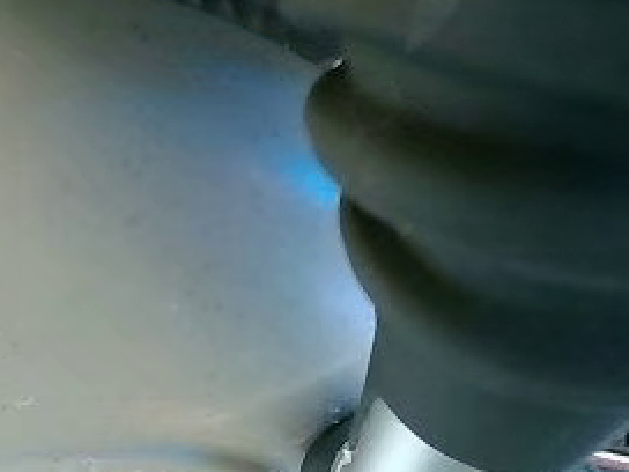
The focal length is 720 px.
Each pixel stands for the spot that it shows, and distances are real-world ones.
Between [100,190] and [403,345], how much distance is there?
39mm

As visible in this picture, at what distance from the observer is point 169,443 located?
9.8 centimetres

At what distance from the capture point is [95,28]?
0.08m

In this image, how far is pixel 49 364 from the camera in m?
0.09

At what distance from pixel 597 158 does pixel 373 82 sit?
0.02 metres

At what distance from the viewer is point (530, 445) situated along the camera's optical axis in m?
0.09

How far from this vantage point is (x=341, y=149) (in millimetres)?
70

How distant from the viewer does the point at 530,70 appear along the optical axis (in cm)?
5.7

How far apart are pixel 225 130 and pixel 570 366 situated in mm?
45

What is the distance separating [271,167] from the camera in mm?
92

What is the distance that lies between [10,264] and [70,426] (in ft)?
0.07

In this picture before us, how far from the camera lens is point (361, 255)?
79 millimetres

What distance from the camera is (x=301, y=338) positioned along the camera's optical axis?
0.339ft

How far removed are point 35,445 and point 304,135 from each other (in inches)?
2.03

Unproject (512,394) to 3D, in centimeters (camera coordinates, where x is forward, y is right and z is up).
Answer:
(8.0, 2.1, -1.7)

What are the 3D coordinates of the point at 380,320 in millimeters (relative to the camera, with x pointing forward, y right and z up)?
(85, 7, -10)

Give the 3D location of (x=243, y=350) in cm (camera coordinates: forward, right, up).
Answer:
(9.9, -0.9, -1.5)
